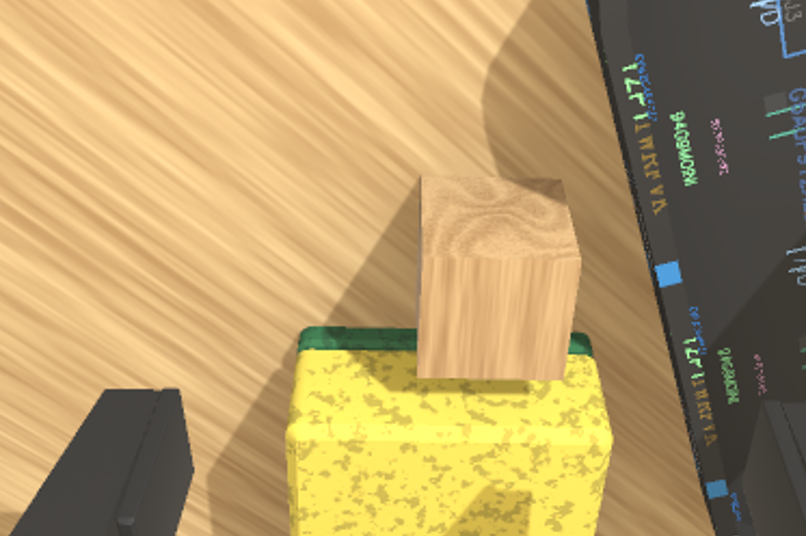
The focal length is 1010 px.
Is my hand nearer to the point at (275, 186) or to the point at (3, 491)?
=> point at (275, 186)
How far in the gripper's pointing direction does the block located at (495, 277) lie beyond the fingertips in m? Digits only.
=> 0.039
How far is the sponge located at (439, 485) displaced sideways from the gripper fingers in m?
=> left: 0.004
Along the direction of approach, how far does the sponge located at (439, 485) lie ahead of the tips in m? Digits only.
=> 0.035
